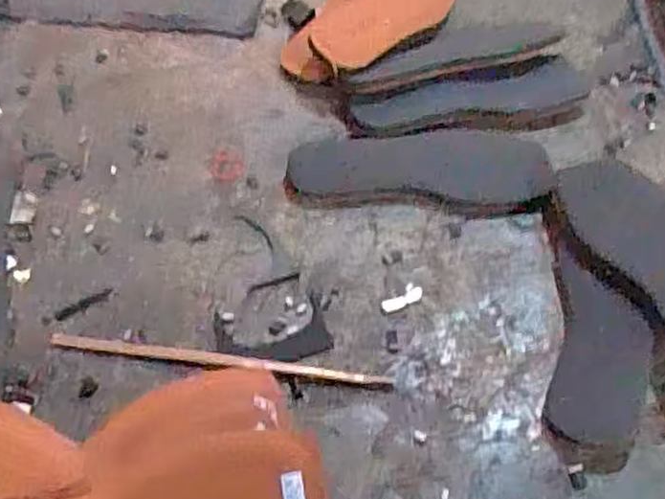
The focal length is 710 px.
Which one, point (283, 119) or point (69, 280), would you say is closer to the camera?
point (69, 280)

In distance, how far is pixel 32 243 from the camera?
1.962 ft

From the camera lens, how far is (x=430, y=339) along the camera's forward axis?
0.539 metres

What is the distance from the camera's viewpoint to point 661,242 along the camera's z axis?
57.9 centimetres

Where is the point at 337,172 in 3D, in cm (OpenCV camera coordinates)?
(0.5, -7.0, 63.9)

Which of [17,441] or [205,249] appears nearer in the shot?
[17,441]

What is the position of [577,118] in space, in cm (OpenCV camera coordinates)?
(23.9, -12.8, 67.9)

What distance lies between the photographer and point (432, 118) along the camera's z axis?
0.672 m

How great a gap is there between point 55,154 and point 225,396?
326 millimetres

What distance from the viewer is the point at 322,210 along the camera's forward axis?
623 millimetres

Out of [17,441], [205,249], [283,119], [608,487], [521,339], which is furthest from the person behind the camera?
[283,119]

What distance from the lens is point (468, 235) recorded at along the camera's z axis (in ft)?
1.986

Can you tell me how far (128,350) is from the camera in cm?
53.6

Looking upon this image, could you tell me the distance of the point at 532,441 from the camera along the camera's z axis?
0.488 metres

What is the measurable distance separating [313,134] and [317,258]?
0.146m

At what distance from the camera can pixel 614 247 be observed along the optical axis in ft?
1.896

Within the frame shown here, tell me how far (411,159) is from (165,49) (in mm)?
306

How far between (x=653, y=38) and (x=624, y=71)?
74 millimetres

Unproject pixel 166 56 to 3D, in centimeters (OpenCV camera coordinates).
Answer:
(-17.6, -20.6, 75.2)

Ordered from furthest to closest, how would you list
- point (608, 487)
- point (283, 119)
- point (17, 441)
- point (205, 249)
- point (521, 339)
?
point (283, 119) → point (205, 249) → point (521, 339) → point (608, 487) → point (17, 441)

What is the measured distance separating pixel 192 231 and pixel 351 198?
0.460 feet

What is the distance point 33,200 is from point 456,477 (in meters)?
0.420
